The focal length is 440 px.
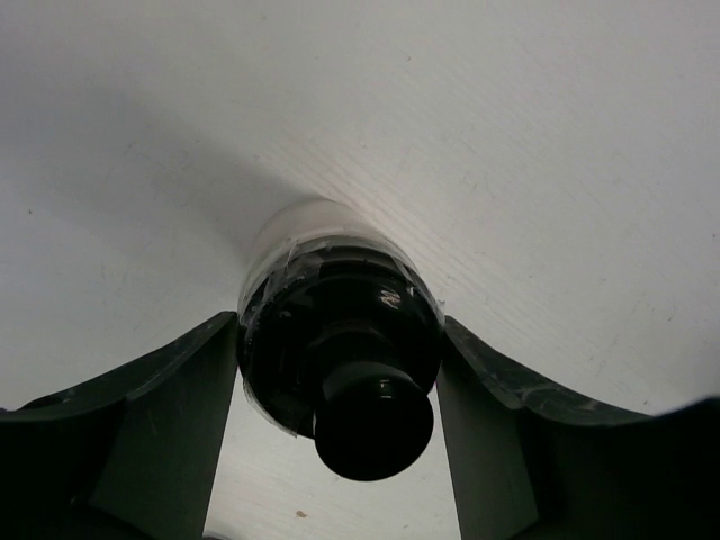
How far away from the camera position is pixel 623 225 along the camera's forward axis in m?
0.267

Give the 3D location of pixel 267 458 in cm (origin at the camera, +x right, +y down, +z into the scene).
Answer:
(-4.7, 10.3, 24.7)

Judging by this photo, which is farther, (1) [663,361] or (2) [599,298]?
(1) [663,361]

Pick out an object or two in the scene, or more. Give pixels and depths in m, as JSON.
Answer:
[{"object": "black-capped shaker", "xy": [335, 321], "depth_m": 0.118}]

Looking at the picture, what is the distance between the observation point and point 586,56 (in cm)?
23.4

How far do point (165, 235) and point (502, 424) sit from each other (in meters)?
0.176

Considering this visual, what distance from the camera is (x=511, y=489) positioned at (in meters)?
0.073

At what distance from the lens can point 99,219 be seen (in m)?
0.197

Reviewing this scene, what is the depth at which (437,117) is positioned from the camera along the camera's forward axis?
223 mm

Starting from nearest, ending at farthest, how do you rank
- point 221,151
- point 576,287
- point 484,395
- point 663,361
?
point 484,395 < point 221,151 < point 576,287 < point 663,361

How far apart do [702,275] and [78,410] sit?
35.8 cm

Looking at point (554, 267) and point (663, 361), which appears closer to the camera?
point (554, 267)

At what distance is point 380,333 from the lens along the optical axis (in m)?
0.116

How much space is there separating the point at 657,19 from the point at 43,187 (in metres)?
0.321

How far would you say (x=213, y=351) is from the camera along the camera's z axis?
11.9cm

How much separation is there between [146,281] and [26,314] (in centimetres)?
5.4

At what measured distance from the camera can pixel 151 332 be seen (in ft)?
0.704

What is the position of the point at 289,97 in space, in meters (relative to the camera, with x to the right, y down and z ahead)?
(-0.029, -0.082, 0.204)
